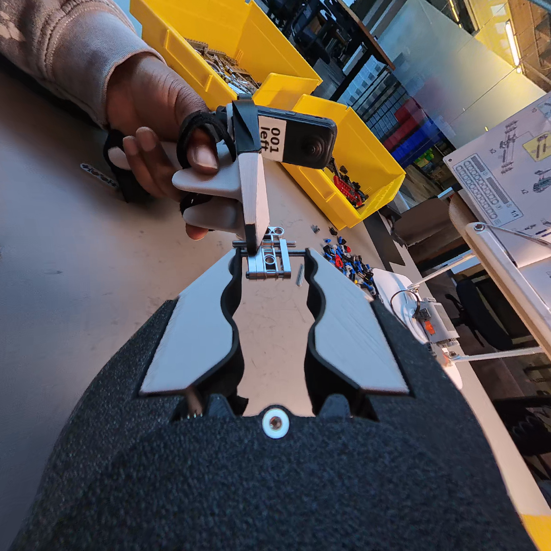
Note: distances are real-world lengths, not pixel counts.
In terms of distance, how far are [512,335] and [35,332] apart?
2578mm

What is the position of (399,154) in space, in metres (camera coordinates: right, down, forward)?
(2.405, -2.339, 4.470)

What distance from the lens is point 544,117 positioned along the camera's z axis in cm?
27.8

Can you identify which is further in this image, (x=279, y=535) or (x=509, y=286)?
(x=509, y=286)

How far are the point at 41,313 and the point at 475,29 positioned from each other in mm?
5882

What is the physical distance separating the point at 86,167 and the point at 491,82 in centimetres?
516.5

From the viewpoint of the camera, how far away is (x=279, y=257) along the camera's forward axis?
0.476 feet

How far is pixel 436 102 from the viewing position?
12.409 ft

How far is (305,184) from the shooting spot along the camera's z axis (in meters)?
0.41

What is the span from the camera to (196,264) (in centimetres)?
22.2

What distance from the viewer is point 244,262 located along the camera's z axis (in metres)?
0.25

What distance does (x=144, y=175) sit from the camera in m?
0.18

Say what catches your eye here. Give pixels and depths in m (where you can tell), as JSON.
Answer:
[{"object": "assembly", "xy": [268, 265], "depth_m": 0.137}, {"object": "loose pin", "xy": [299, 275]}, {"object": "cable", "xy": [418, 302]}, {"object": "stand", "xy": [505, 275], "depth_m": 0.294}, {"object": "table", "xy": [89, 268], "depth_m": 0.168}]

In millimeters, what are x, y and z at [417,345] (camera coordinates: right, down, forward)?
(46, 23, 75)

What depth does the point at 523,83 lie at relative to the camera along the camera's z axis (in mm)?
3058

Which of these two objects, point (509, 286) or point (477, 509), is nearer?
point (477, 509)

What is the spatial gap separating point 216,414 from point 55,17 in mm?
264

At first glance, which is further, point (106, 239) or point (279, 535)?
point (106, 239)
